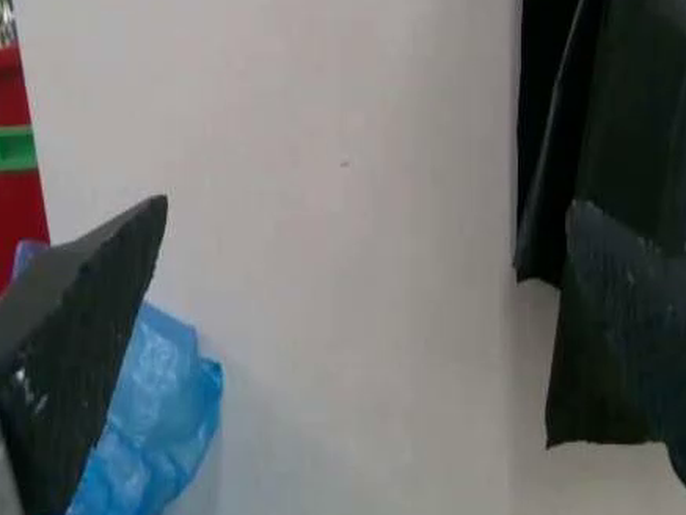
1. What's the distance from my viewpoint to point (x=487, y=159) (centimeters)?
It's about 46.5 centimeters away.
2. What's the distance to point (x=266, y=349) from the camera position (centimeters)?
Close to 50.0 centimeters.
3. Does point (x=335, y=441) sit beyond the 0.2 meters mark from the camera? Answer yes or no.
Yes
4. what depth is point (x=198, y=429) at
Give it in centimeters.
Approximately 47.9 centimeters.
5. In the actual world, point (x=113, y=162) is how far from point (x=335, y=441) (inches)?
Best guess: 11.7 inches.
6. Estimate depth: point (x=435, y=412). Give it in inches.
Close to 20.8 inches.
